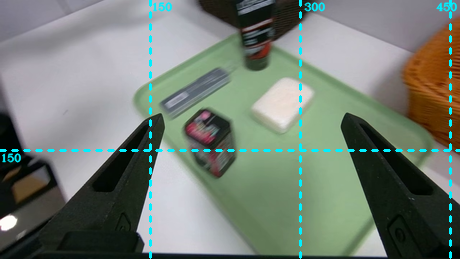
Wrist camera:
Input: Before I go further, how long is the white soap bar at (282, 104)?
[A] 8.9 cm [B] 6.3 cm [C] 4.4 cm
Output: [A]
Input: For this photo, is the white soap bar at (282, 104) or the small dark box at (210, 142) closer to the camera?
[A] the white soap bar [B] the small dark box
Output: [B]
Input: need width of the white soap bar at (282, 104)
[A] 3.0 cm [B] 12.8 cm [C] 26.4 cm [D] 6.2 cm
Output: [D]
